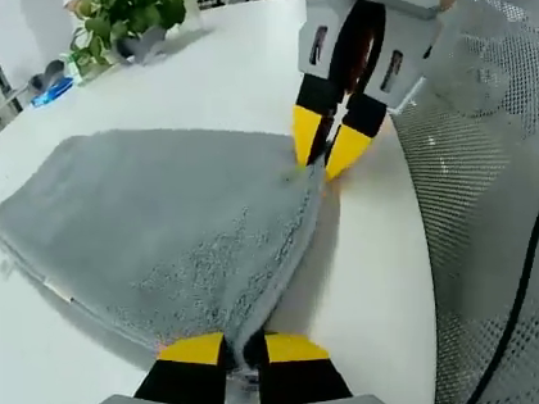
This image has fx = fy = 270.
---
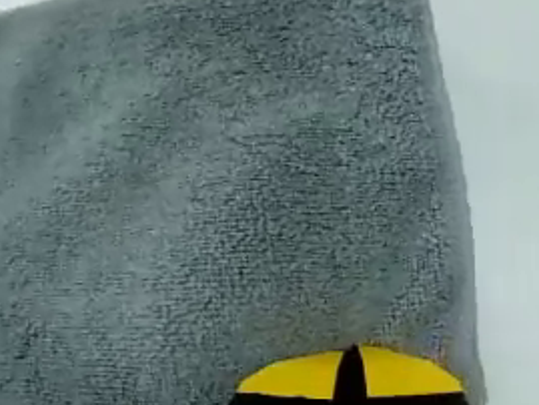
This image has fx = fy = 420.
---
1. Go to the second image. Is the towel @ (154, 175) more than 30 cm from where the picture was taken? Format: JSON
{"estimate": false}
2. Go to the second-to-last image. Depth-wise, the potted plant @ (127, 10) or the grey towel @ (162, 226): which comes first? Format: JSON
{"estimate": "grey towel"}
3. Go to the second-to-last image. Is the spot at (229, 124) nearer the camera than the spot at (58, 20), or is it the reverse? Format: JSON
{"estimate": "spot at (229, 124)"}
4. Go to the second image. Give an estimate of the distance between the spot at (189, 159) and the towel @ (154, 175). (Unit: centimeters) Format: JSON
{"estimate_cm": 1.2}
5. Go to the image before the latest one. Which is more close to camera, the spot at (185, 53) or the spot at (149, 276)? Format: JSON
{"estimate": "spot at (149, 276)"}
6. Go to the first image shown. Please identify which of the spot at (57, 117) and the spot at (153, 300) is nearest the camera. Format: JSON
{"estimate": "spot at (153, 300)"}
